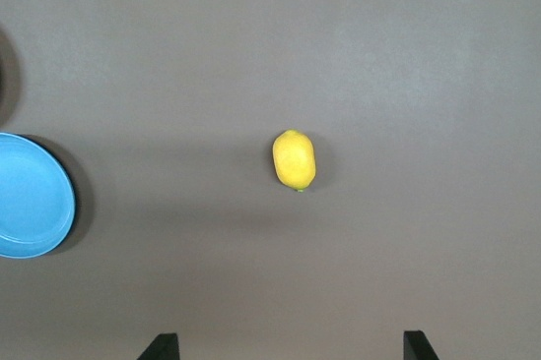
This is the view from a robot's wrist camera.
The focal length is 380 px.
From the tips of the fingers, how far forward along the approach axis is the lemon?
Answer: 0.375 meters
